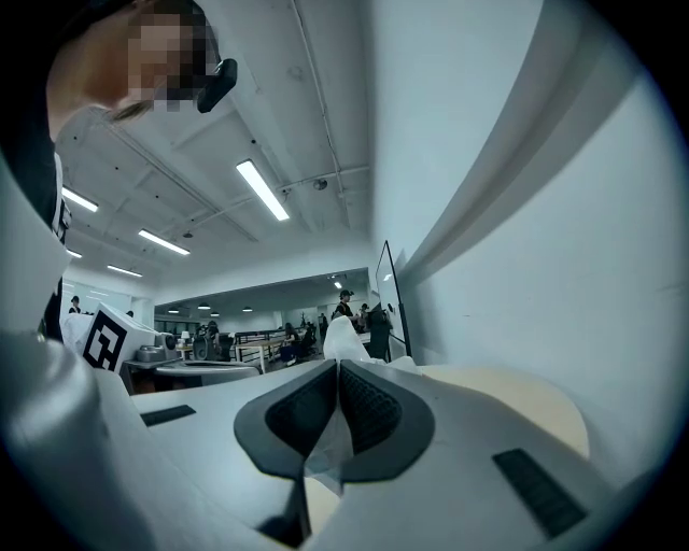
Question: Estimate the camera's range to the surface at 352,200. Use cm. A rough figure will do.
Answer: 278 centimetres

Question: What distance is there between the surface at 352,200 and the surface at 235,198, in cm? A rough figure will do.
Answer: 219 centimetres

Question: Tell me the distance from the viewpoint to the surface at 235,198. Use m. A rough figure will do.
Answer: 2.53 metres

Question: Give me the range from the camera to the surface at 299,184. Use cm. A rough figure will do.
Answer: 215 centimetres

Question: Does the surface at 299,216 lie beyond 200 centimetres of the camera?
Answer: yep

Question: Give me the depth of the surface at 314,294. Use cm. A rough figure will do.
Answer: 482 centimetres

